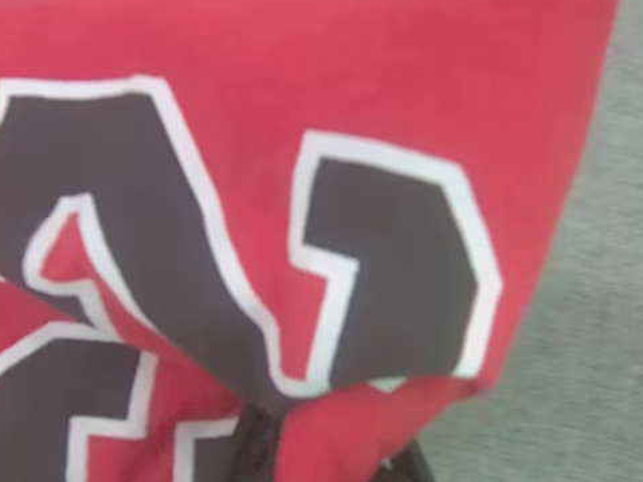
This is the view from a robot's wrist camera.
### Looking at this photo, what's the depth of pixel (x=542, y=310) (metres)?
0.165

### From this vantage point, how far off is pixel (x=588, y=351) (metres)?
0.165

### From this vantage point, how far off is pixel (x=567, y=334) (metres)?
0.165

### How far is pixel (x=600, y=455) located from pixel (x=608, y=253) (metres)?
0.050

### How far into the scene is pixel (x=600, y=455), counting from the camera (metres)?
0.161

### Tell me the distance from the camera to pixel (x=608, y=253). I need it in metres.
0.169

